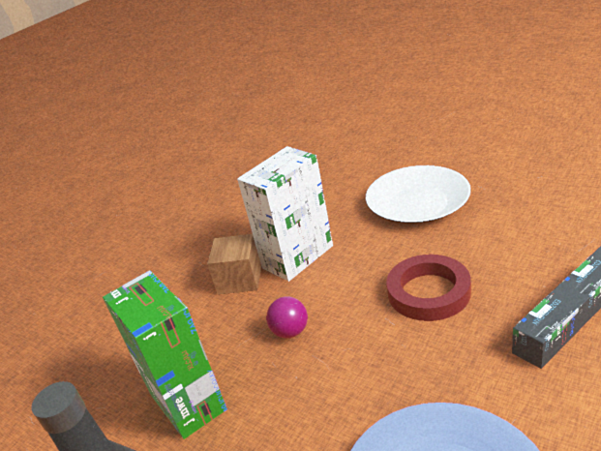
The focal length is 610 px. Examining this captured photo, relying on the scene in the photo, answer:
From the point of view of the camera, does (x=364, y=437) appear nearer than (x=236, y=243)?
Yes

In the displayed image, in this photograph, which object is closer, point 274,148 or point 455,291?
point 455,291

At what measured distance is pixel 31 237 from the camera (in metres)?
1.188

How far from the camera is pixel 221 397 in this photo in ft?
2.401

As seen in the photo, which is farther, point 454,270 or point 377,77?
point 377,77

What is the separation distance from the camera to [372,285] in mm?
890

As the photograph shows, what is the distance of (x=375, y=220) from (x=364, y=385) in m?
0.354

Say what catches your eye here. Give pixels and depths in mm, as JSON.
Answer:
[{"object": "box", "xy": [569, 306], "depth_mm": 728}]

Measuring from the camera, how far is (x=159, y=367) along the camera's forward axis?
656 mm

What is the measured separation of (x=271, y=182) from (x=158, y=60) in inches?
51.01

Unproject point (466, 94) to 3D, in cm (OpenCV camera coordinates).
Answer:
(36.8, -28.9, 135.6)

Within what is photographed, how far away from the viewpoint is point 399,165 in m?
1.157

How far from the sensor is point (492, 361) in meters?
0.737

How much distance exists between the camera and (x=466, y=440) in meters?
0.647

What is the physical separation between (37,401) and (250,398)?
15.29 inches

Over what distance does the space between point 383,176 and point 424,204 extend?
0.099 meters

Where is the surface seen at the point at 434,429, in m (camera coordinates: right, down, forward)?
(0.147, 0.224, 0.662)

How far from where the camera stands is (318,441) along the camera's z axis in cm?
68.6
